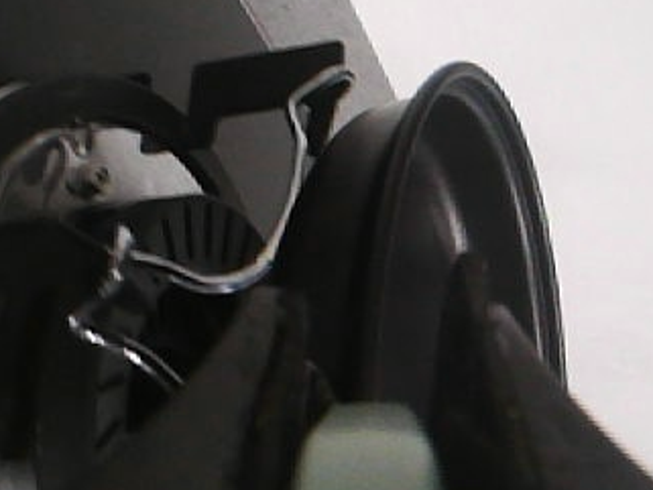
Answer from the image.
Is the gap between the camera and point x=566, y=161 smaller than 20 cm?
No
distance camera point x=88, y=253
Roughly 16.7 cm.
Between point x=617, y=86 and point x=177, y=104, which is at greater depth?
The farther one is point x=617, y=86.
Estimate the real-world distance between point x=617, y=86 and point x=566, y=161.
My estimate is 7.4 cm.
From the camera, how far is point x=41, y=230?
It's about 16.3 cm away.
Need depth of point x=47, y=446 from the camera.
Around 21.3 cm.
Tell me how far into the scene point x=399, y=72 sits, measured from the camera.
Roughly 54.4 cm from the viewpoint.
